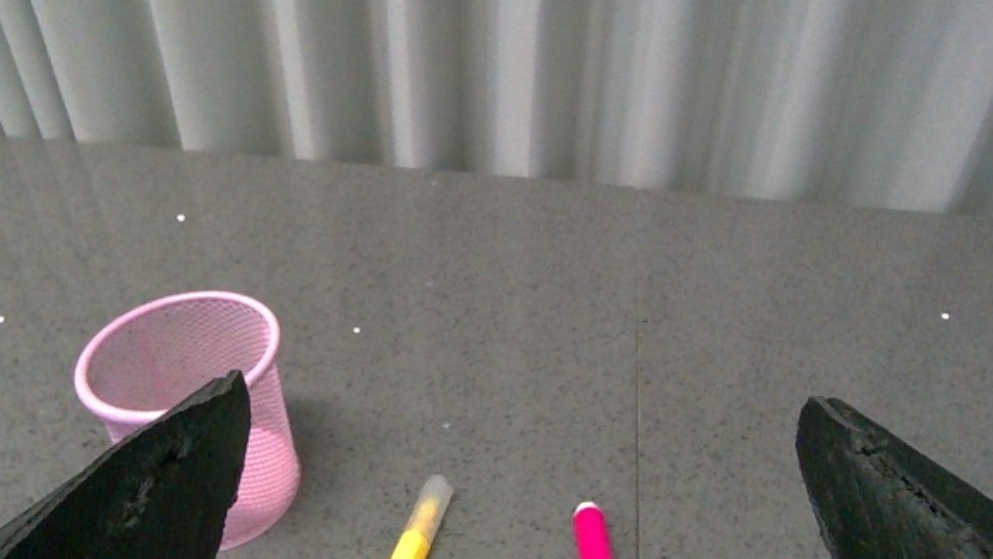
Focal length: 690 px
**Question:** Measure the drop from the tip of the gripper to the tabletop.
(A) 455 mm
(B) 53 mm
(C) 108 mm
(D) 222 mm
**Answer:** D

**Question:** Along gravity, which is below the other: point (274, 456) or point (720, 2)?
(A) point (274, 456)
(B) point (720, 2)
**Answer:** A

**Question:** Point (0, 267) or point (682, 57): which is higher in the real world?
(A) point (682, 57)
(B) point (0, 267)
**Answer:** A

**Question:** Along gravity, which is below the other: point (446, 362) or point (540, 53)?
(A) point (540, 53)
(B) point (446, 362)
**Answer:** B

